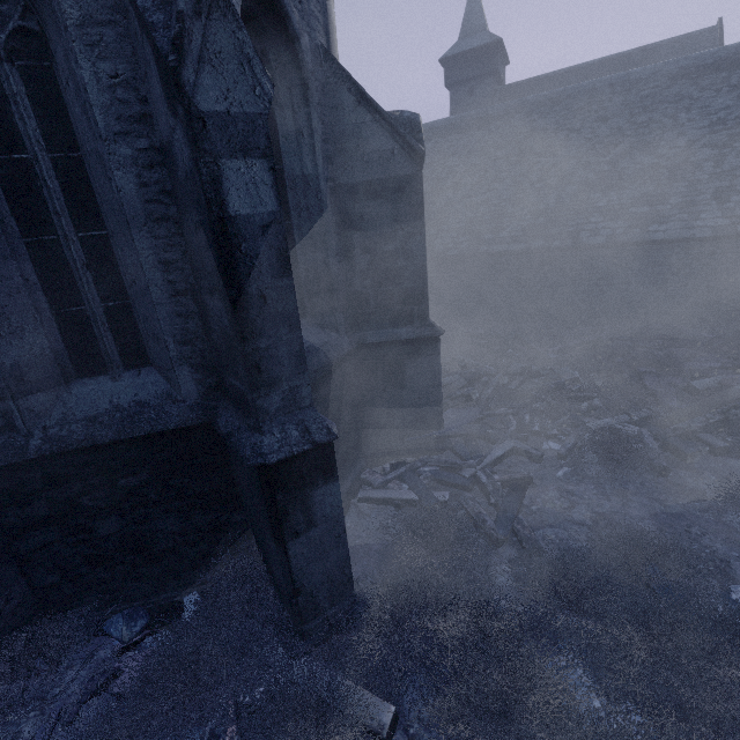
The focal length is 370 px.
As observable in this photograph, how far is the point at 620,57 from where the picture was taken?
943 inches

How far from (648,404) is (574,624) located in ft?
17.3

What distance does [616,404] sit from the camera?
7.28m

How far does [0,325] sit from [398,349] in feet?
15.0

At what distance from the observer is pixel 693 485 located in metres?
5.26

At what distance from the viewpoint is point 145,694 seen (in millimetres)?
3312

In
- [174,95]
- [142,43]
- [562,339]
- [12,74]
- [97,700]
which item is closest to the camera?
[174,95]

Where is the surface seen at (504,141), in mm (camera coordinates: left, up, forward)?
(-5944, 10078, 16328)

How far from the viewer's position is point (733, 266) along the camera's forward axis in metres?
11.0

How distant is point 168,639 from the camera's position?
359 cm

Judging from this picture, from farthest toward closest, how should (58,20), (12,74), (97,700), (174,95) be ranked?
(97,700) → (12,74) → (58,20) → (174,95)

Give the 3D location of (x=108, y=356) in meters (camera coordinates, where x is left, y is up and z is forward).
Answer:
(2.69, 0.14, 3.80)

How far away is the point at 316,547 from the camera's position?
341 cm

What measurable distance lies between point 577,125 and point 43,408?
63.2 ft

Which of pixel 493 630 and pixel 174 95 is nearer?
pixel 174 95

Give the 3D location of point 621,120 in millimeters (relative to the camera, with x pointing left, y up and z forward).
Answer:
(-9632, 9544, 14172)

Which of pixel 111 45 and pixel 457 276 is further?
pixel 457 276

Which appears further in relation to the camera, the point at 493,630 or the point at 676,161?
the point at 676,161

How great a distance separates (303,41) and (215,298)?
3599mm

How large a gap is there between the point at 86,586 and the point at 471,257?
13959 millimetres

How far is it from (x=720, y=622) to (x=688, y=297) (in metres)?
11.8

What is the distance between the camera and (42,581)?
3.63 metres

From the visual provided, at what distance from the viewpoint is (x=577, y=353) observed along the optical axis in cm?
1040
